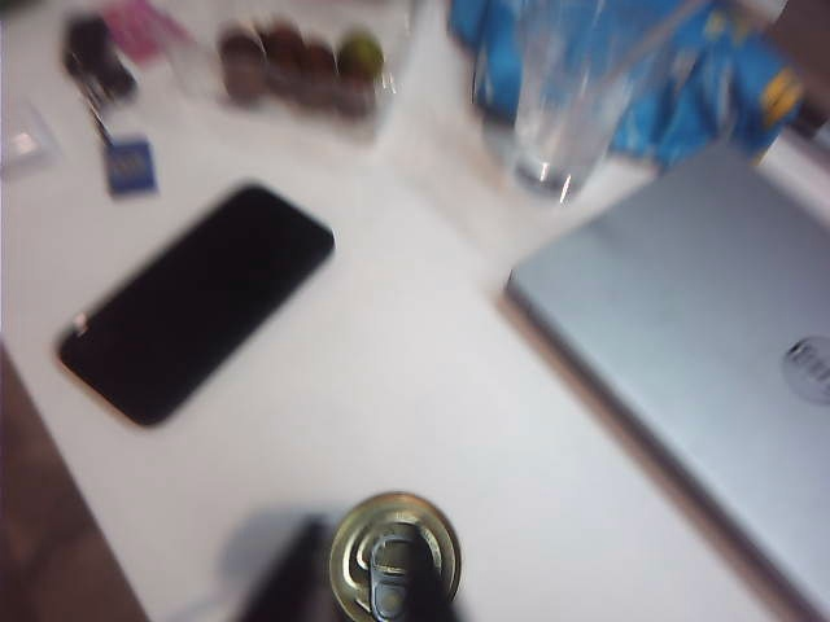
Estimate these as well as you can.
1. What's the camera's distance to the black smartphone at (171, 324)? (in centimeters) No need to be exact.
35 centimeters.
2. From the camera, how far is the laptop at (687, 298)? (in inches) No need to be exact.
14 inches.
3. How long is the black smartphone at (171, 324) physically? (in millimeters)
163 millimeters.
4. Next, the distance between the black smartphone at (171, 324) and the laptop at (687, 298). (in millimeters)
312 millimeters.
